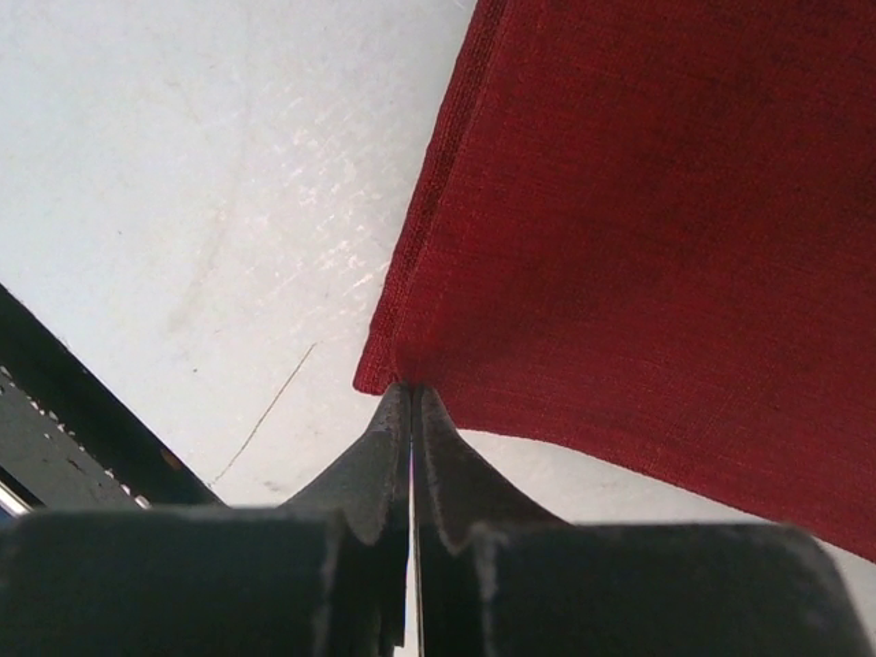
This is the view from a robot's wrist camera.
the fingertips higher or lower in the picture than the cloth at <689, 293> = lower
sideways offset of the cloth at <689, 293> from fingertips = right by 69 mm
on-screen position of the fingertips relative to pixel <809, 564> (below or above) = above
